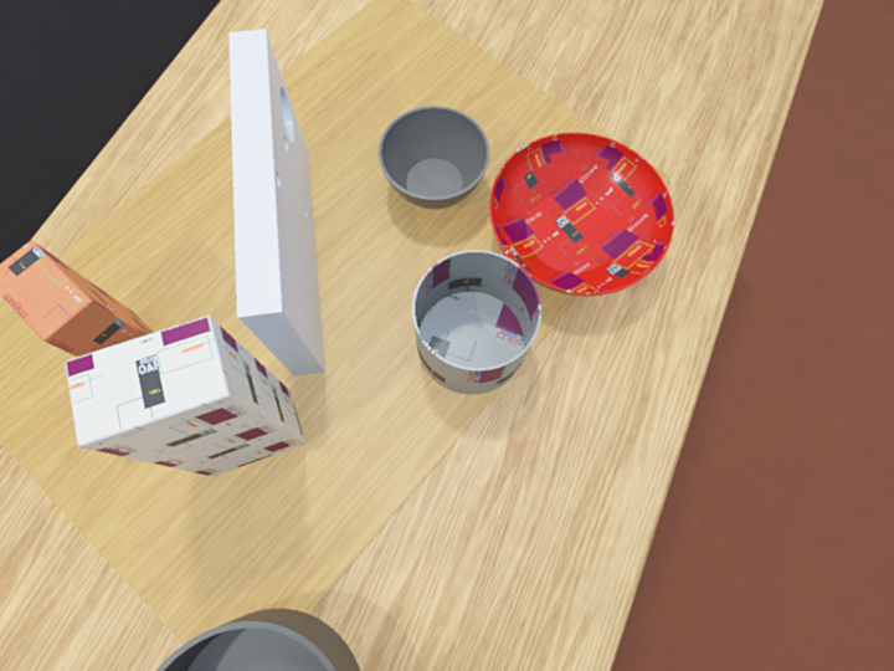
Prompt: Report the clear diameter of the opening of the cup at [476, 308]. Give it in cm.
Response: 8.2 centimetres

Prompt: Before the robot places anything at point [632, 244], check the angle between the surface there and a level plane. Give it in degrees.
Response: 35 degrees

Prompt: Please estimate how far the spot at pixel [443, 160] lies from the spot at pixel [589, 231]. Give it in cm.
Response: 13.7 centimetres

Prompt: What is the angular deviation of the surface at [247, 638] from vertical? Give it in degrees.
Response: 90 degrees

